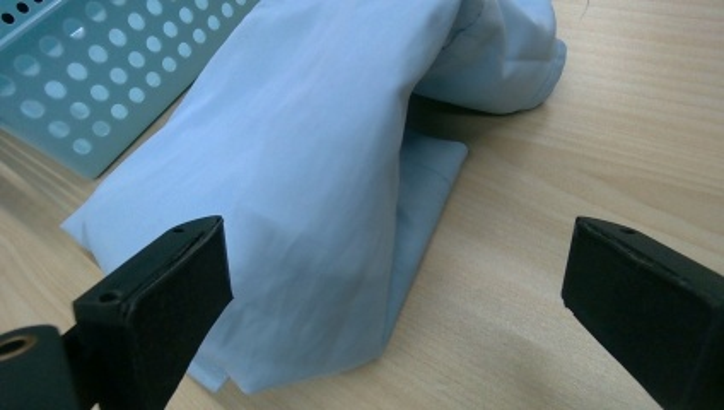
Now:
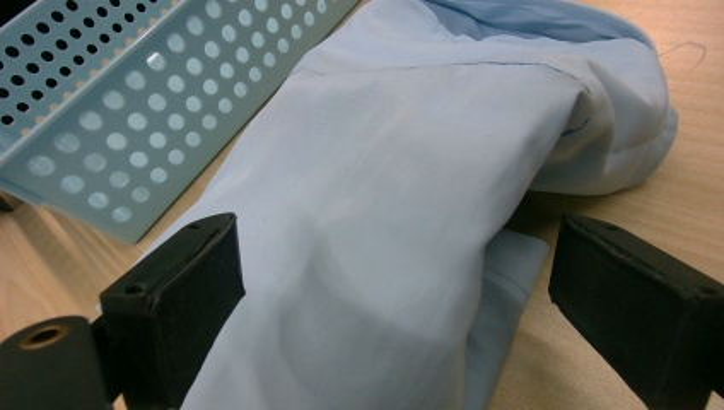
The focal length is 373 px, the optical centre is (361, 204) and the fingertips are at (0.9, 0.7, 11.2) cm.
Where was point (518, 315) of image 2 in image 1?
[444, 201]
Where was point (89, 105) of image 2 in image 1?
[51, 30]
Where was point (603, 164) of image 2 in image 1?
[501, 70]
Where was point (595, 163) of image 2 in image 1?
[493, 66]
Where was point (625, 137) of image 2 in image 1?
[518, 48]
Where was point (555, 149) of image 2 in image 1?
[450, 42]
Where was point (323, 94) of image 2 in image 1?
[279, 16]
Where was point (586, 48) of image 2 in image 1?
out of view
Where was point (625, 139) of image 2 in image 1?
[518, 50]
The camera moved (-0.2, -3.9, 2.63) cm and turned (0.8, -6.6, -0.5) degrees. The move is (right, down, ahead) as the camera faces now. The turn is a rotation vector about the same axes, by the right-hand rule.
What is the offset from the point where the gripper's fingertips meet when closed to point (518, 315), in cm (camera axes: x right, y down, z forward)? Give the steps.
Same point in image 1: (444, 201)
Lens distortion: small
With the camera's turn undone = (444, 201) rotated by (-0.8, 6.6, 0.5) degrees = (490, 207)
Parallax in y = 207 - 315 = -108 px
Pixels from centre = 207 - 204 = 3 px
Depth = (focal length * move down - pixels from centre * move ahead) / parallax = (373 * (-3.9) - 3 * 2.63) / (-108) = (-1454.7 - 7.89) / (-108) = -1462.59 / (-108) = 13.5 cm
Right of the camera = (x - centre x) * depth / focal length = (518 - 361) * 13.5 / 373 = 5.7 cm
Down from the camera = (y - centre y) * depth / focal length = (315 - 204) * 13.5 / 373 = 4.0 cm
From the fingertips = (right, down, depth) - fingertips = (5.7, 4.0, 13.5) - (0.9, 0.7, 11.2) = (4.8, 3.3, 2.3) cm
Between the fingers? no
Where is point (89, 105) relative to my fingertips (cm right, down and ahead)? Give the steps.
Same point in image 1: (51, 30)
Lens distortion: small
With the camera's turn undone = (51, 30) rotated by (-0.8, 6.6, 0.5) degrees = (120, 48)
Parallax in y = 48 - 105 = -57 px
Pixels from centre = 48 - 204 = -156 px
Depth = (focal length * move down - pixels from centre * move ahead) / parallax = (373 * (-3.9) - (-156) * 2.63) / (-57) = (-1454.7 - (-410.28)) / (-57) = -1044.42 / (-57) = 18.3 cm
Right of the camera = (x - centre x) * depth / focal length = (89 - 361) * 18.3 / 373 = -13.3 cm
Down from the camera = (y - centre y) * depth / focal length = (105 - 204) * 18.3 / 373 = -4.9 cm
From the fingertips = (right, down, depth) - fingertips = (-13.3, -4.9, 18.3) - (0.9, 0.7, 11.2) = (-14.2, -5.6, 7.1) cm
Between the fingers? no
